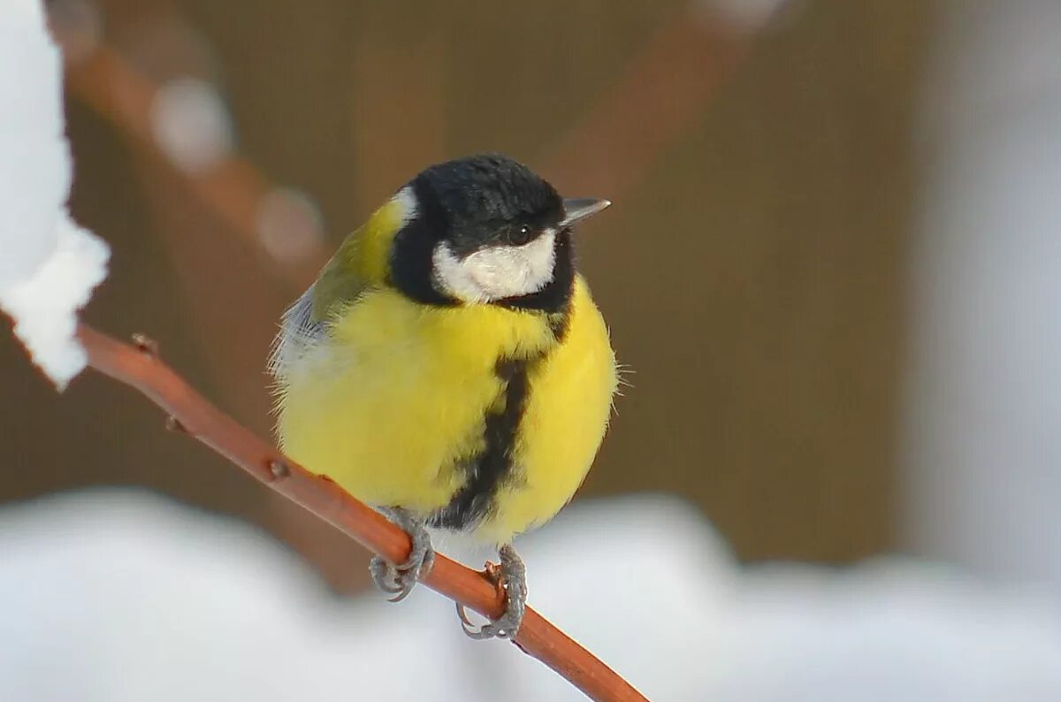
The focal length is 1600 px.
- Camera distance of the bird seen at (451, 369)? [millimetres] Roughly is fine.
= 296
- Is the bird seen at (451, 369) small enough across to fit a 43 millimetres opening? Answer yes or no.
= No
